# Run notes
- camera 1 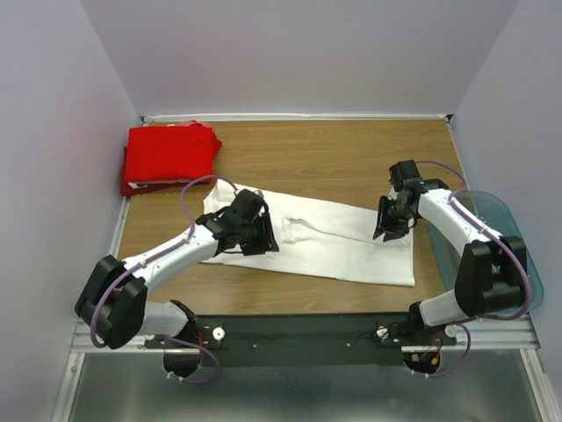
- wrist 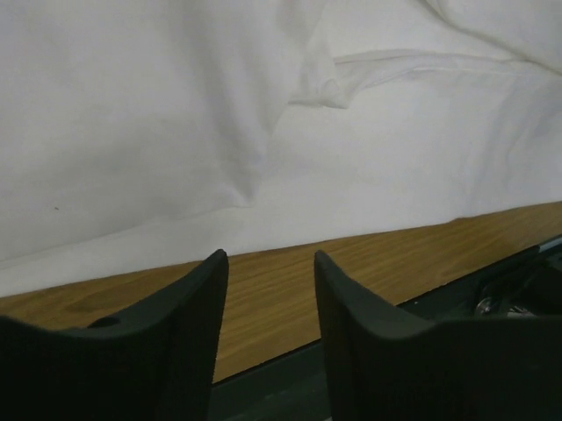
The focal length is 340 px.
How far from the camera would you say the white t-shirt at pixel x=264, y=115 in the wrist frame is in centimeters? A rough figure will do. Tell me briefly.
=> 19 centimetres.
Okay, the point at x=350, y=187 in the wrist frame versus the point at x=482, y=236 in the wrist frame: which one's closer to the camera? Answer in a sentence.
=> I'd say the point at x=350, y=187 in the wrist frame.
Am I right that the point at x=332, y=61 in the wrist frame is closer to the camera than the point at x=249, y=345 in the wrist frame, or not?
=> yes
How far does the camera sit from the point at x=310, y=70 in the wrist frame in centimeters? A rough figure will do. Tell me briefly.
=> Roughly 19 centimetres.
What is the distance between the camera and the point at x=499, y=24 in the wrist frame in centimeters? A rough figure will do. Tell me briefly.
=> About 23 centimetres.
